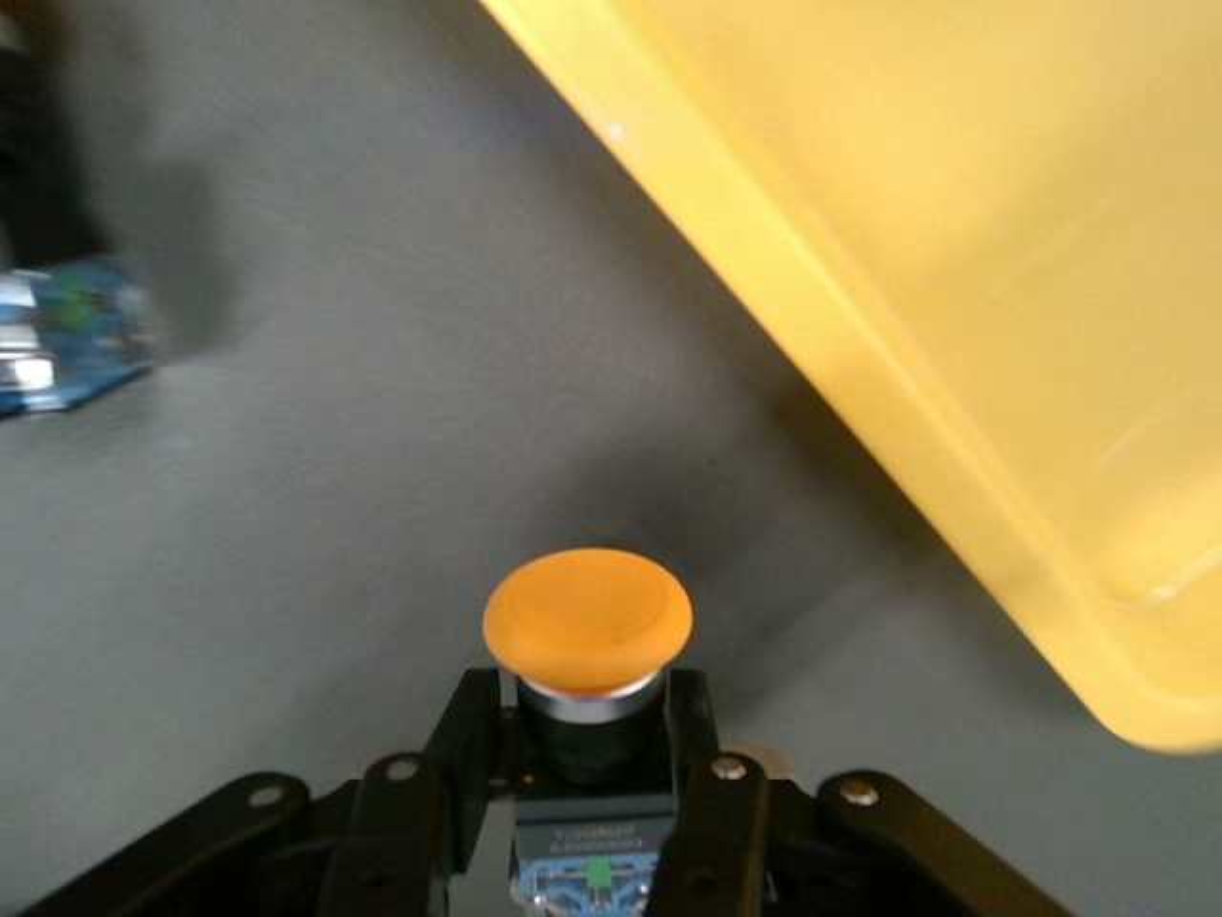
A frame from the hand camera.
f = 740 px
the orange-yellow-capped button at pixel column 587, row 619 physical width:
4 cm.
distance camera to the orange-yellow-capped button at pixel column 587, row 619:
14 cm.
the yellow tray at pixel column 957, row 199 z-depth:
16 cm.
